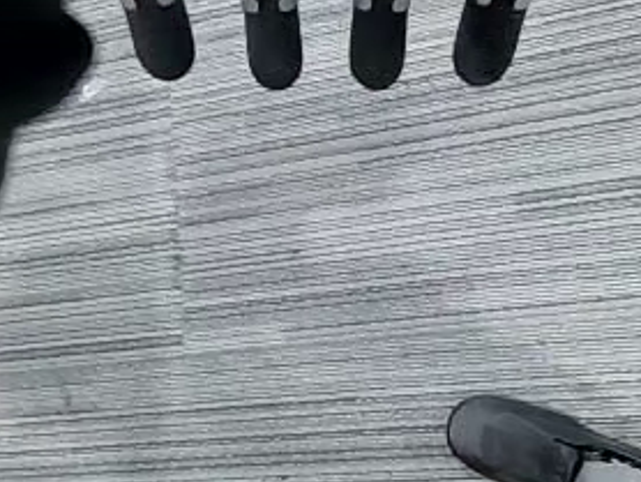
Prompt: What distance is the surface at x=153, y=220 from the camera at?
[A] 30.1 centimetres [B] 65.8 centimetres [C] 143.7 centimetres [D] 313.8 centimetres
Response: B

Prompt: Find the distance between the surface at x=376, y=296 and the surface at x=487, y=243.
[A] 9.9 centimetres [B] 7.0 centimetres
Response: A

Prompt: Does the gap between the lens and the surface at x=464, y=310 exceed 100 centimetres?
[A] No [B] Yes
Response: A

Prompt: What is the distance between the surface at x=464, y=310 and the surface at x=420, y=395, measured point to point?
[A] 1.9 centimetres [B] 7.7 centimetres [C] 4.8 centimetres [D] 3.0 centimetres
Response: B

